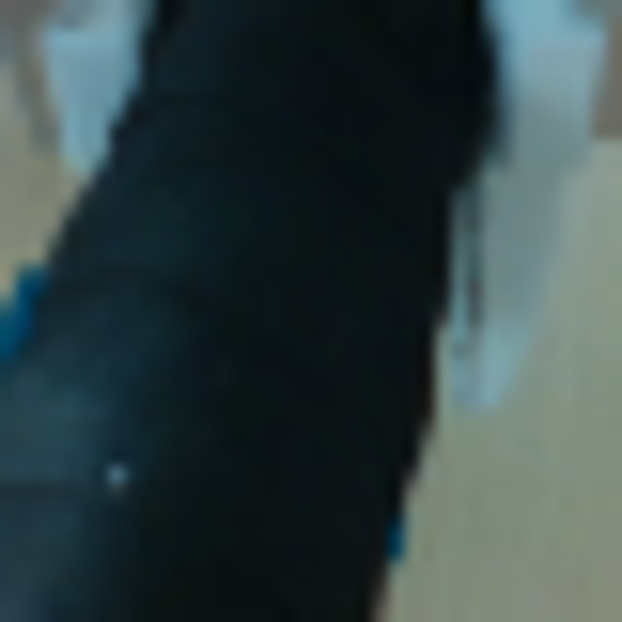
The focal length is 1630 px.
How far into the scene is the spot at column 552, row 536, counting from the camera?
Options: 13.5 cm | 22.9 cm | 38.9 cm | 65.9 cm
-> 22.9 cm
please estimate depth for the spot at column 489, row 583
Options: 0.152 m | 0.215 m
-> 0.215 m
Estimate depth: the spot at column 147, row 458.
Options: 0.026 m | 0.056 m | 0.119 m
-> 0.119 m
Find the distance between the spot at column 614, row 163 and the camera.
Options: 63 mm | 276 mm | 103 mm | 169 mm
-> 276 mm
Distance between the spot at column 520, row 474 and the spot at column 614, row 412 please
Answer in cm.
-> 3.1 cm
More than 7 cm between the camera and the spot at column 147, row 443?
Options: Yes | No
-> Yes
